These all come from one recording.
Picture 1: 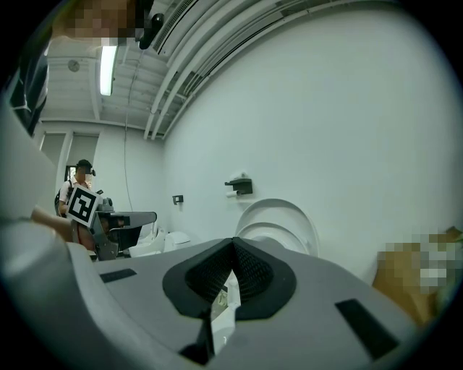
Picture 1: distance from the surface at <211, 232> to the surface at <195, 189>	0.503 m.
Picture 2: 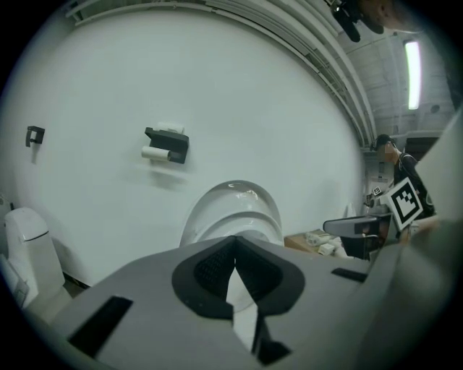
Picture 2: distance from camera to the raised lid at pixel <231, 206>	0.339 m.
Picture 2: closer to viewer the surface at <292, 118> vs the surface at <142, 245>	The surface at <142, 245>.
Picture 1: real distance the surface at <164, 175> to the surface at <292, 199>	2.419 m.
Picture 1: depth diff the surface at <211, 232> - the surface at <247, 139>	0.283 m.
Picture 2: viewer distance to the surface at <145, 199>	0.405 m.
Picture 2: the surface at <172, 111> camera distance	0.410 m.
